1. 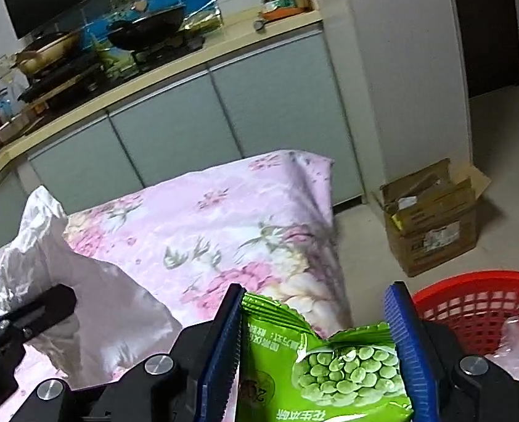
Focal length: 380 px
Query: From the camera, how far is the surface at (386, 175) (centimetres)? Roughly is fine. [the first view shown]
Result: 110 cm
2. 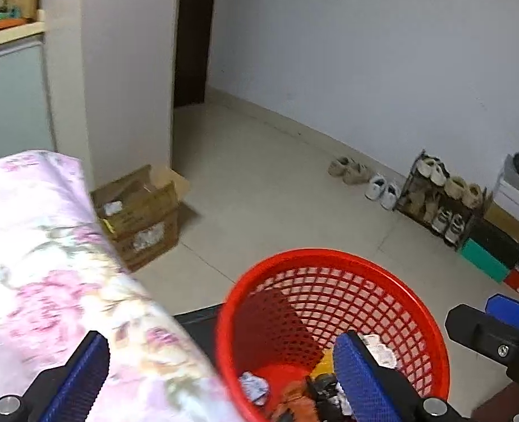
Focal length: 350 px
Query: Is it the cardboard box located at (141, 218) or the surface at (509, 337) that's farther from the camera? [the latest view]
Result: The cardboard box located at (141, 218)
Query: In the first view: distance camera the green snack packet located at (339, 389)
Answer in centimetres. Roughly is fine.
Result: 9 cm
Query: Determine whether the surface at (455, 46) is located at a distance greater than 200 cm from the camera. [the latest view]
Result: No
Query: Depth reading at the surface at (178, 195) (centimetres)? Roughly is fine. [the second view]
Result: 111 cm
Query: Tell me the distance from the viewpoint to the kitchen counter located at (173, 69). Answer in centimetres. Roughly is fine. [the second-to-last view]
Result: 111 cm
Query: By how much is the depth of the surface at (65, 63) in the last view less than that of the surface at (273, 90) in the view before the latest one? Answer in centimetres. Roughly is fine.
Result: 38 cm
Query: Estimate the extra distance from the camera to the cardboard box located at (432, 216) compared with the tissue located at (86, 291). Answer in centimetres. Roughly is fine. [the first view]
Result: 80 cm
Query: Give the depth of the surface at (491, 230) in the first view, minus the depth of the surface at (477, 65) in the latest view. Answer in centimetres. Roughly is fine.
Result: -21 cm
